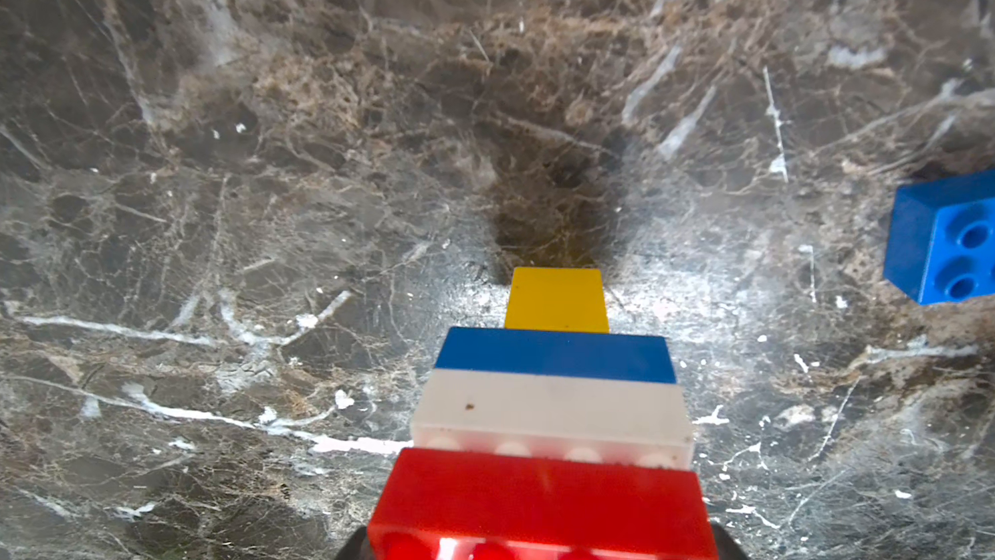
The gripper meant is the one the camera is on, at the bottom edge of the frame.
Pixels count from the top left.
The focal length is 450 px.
Which horizontal and vertical shift centers the end effector on the blue block seen at (972, 227)? Round it.
=> Right 0.12 m, then up 0.05 m.
After going 0.04 m forward, am I still short of the blue block seen at (972, 227)?
=> Yes.
